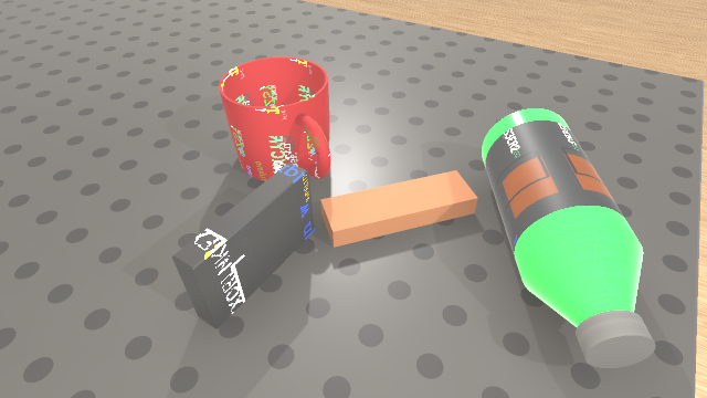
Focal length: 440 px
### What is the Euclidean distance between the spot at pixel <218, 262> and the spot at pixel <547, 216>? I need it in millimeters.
176

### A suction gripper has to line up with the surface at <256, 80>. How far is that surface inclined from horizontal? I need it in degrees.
89

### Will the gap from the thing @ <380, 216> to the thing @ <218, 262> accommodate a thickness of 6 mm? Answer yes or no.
yes

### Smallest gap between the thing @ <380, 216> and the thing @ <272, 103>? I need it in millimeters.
16

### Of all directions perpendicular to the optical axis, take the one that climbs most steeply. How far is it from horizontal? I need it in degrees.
48

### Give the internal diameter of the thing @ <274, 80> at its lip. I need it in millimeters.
77

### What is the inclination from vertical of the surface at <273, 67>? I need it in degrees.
0

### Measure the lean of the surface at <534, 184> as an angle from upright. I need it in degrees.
51

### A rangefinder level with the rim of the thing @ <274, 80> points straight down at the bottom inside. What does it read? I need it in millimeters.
59

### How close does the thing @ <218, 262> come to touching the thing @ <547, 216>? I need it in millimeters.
121

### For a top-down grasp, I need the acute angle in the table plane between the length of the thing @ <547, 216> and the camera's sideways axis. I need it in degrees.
89

